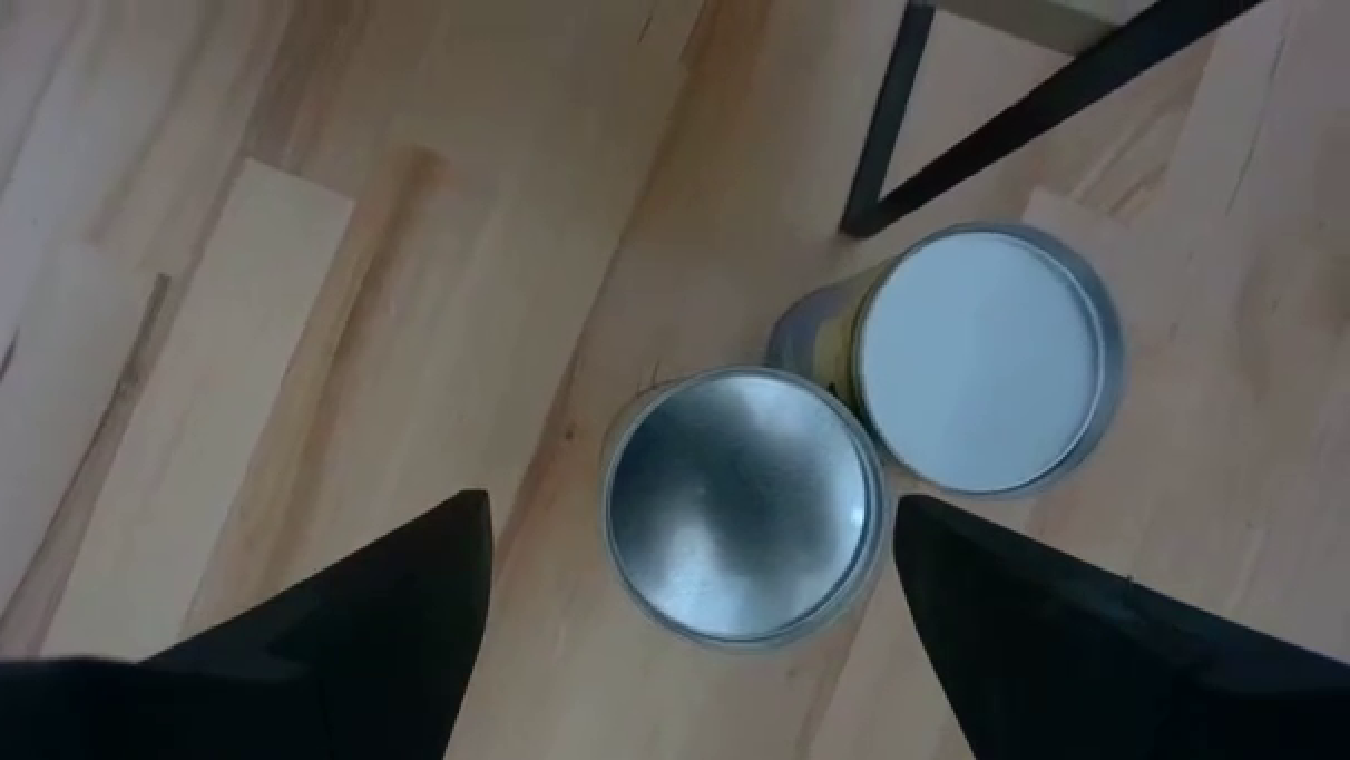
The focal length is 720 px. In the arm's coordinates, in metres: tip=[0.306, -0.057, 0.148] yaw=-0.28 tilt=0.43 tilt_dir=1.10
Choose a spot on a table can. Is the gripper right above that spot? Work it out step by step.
Table can: at (738, 502)
Spot straight below the gripper: (662, 506)
Error right in the picture ≈ 0.018 m
Error up in the picture ≈ 0.001 m
Picture right, in the arm's axes = (cos(yaw), sin(yaw)) = (cos(-0.28), sin(-0.28)) = (0.961, -0.276)
Picture up, in the arm's axes = (-sin(yaw), cos(yaw)) = (0.276, 0.961)
Move = error right · picture right + error up · picture up = 0.018 · (0.961, -0.276) + 0.001 · (0.276, 0.961) = (0.018, -0.004) m
New position = tip + move = (0.306, -0.057) + (0.018, -0.004) = (0.324, -0.061) m
Distance to move = √(0.018² + (-0.004)²) = 0.018 m
Lined up (within 0.02 m)? 0.018 < 0.02, so yes
